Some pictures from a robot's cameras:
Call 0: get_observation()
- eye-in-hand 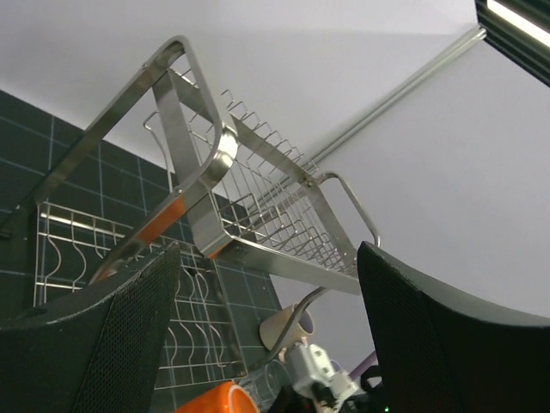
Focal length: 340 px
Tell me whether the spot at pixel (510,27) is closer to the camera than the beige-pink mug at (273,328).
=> nope
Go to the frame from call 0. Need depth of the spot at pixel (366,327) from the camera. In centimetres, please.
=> 92.3
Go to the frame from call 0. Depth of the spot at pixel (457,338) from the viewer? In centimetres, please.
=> 6.6
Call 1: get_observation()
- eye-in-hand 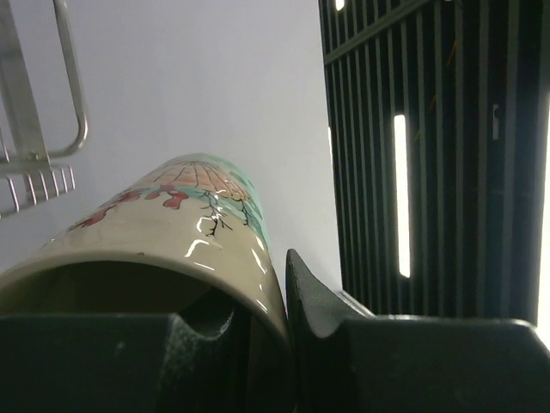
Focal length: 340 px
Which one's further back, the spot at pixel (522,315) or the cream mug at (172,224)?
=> spot at pixel (522,315)
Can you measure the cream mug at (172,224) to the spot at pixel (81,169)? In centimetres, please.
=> 79.1
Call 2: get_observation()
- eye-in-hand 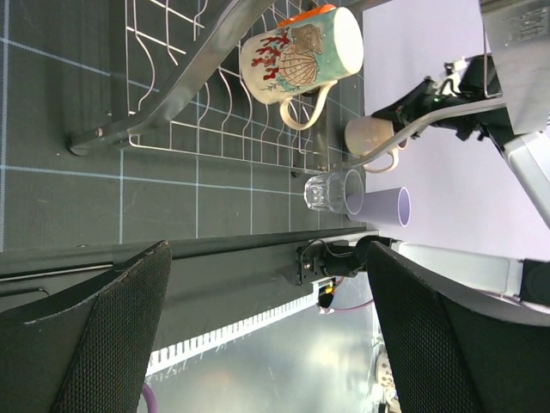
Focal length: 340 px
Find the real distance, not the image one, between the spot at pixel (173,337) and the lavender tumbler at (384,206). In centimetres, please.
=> 51.2
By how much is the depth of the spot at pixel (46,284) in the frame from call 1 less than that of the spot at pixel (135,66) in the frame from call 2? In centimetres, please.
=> 27.1
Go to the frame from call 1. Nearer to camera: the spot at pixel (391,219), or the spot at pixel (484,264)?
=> spot at pixel (484,264)
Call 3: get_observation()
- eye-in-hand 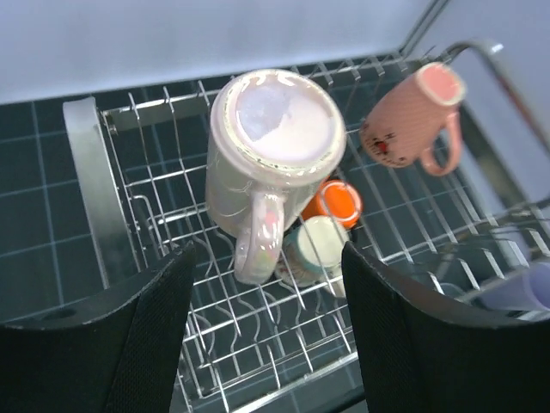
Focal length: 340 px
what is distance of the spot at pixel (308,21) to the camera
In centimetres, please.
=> 74.7
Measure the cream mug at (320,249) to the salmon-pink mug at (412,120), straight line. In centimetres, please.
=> 22.2
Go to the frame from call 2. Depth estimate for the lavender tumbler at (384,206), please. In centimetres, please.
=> 73.3
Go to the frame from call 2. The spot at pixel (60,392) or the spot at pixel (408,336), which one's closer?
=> spot at pixel (60,392)
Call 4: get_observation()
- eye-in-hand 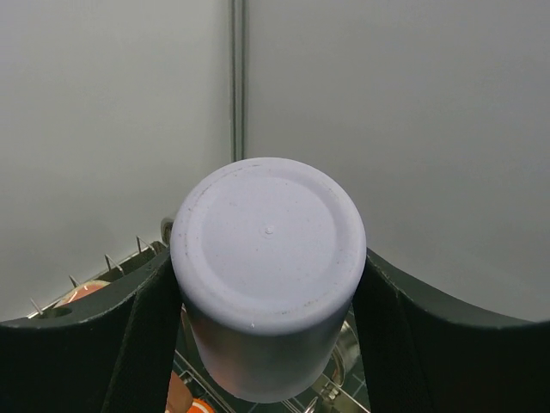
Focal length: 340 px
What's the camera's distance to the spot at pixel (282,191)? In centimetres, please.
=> 11.7
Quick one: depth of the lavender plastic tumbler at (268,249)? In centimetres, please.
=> 10.4
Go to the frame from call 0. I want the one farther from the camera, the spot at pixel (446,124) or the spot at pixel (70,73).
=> spot at pixel (446,124)
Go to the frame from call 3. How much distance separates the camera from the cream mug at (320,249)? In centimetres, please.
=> 46.5
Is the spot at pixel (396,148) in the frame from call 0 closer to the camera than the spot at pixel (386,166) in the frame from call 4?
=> nope
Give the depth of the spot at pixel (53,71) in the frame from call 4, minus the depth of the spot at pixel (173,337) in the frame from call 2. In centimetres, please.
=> 8.2
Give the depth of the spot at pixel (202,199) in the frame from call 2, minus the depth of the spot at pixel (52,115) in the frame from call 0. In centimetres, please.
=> -28.0
